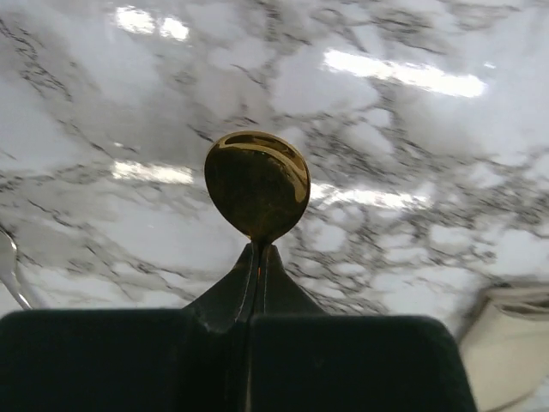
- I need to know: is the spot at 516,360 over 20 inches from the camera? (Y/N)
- N
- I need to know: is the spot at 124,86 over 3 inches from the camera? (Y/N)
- Y
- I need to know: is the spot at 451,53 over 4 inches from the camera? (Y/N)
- Y
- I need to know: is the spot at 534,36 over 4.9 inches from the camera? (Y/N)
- Y
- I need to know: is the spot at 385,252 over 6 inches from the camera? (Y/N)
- Y
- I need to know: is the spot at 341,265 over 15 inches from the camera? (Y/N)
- N
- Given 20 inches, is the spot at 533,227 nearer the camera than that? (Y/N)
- Y
